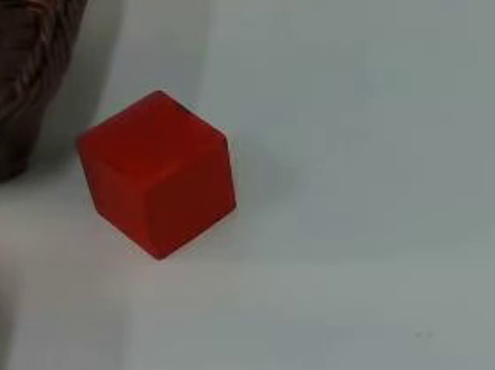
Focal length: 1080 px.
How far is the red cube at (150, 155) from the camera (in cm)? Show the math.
Physical span ~ 6.7 cm
Opposite edges: (124, 110), (197, 236)
Span in the image = sqrt((197 - 124)**2 + (236 - 110)**2) = 146 px
Depth = focal length * physical span / span in the image = 1080 * 6.7 / 146 = 49.6 cm
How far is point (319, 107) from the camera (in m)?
0.59
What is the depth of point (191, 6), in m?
0.65
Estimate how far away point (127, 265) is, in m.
0.51
